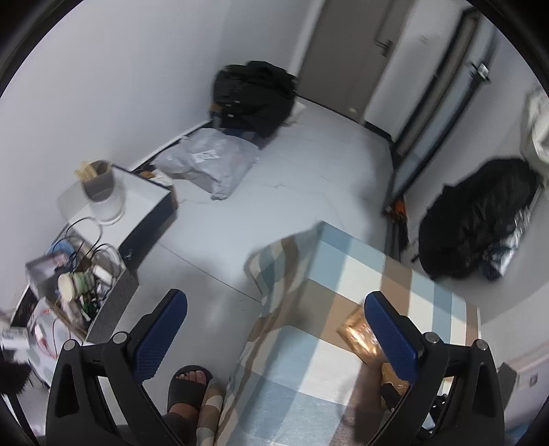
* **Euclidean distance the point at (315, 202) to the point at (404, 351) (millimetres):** 973
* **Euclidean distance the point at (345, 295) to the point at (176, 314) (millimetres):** 210
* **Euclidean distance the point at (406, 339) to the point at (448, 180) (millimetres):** 1010
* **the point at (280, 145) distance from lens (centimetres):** 124
